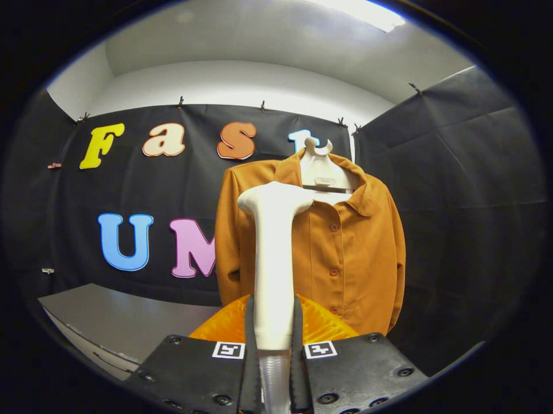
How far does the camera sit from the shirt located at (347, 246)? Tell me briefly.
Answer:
About 35.8 centimetres from the camera.
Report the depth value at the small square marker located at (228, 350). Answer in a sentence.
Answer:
It's roughly 5.5 centimetres from the lens.
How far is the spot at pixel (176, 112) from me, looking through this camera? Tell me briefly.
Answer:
Around 87.2 centimetres.
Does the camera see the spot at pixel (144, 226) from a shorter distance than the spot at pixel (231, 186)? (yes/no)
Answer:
no
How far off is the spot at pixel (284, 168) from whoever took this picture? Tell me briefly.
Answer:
37.6 centimetres or so.
